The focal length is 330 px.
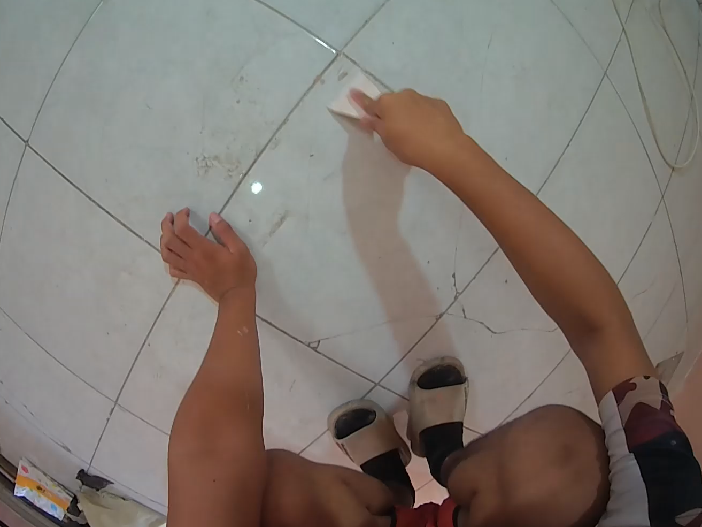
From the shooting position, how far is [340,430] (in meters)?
0.592

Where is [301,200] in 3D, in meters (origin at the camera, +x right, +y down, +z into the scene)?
(-0.071, -0.092, 0.467)

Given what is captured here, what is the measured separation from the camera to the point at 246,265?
0.456 m

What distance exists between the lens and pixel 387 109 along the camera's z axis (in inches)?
13.37

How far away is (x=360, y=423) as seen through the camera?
591mm

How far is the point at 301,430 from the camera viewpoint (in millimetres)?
607

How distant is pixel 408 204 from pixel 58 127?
607 mm

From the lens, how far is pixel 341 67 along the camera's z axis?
407 mm

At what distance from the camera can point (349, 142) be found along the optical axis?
44.8cm

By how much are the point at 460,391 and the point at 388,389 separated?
142 mm

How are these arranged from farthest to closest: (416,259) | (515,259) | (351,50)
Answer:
1. (416,259)
2. (351,50)
3. (515,259)

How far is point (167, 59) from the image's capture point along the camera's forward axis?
0.352 metres

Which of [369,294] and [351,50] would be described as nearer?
[351,50]

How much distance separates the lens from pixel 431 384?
57.9cm

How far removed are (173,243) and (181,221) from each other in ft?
0.109

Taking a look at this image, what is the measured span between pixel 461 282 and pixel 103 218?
621 millimetres

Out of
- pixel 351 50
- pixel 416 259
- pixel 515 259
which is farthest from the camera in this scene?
pixel 416 259

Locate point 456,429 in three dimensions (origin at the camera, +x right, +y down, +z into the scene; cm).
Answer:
(22.3, 34.1, 59.1)

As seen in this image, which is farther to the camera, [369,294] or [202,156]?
[369,294]

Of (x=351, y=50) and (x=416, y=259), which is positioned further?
(x=416, y=259)

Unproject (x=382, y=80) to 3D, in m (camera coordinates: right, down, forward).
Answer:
(0.050, -0.258, 0.418)

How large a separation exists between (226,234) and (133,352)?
31.9 centimetres

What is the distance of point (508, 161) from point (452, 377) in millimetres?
400
